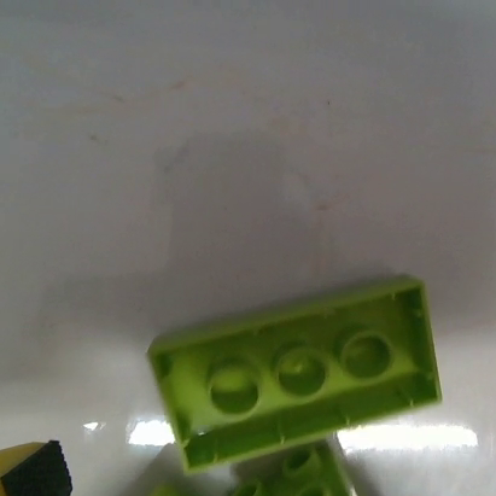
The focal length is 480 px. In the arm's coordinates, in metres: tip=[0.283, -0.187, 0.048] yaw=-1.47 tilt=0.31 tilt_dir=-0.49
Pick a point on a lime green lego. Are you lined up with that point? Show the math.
Lime green lego: at (296, 368)
Going straight down, the gripper lands at: (282, 419)
Gap right in the image ≈ 0.004 m
Gap up in the image ≈ 0.012 m
Image right, in the arm's axes = (cos(yaw), sin(yaw)) = (cos(-1.47), sin(-1.47)) = (0.101, -0.995)
Image up, in the arm's axes = (-sin(yaw), cos(yaw)) = (0.995, 0.101)
Move = gap right · image right + gap up · image up = 0.004 · (0.101, -0.995) + 0.012 · (0.995, 0.101) = (0.012, -0.003) m
New position = tip + move = (0.283, -0.187) + (0.012, -0.003) = (0.295, -0.190) m
Distance to move = √(0.012² + (-0.003)²) = 0.012 m
Lined up (within 0.02 m)? 0.012 < 0.02, so yes
